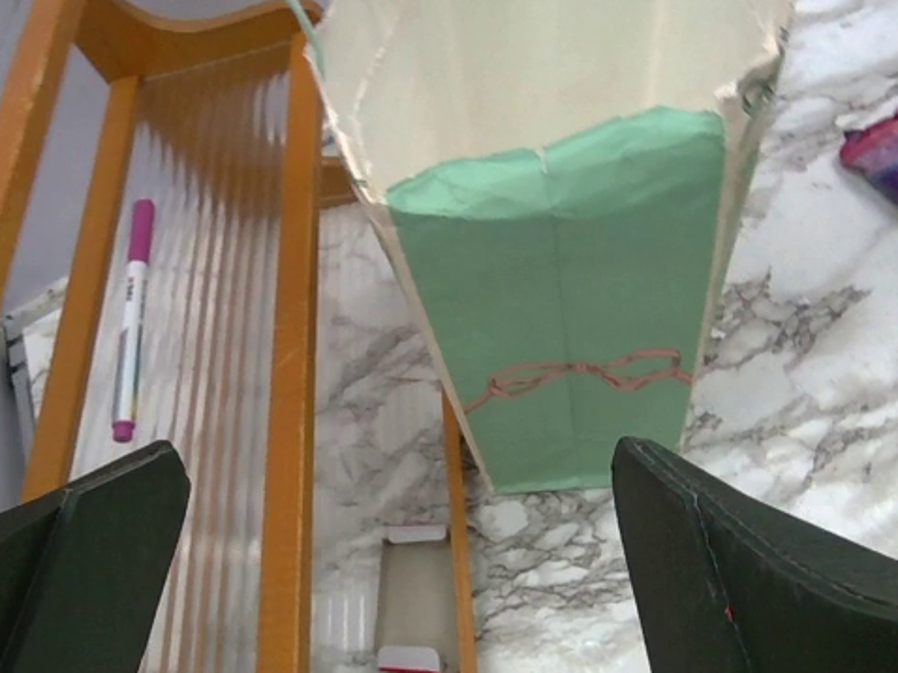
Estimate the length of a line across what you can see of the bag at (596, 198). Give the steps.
Physical size ≈ 12.8 cm
Edge pixels: (361, 198), (744, 198)
Size in the image = 744 − 361 = 383 px
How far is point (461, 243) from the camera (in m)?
0.244
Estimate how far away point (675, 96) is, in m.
0.395
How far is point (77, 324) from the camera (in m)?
0.376
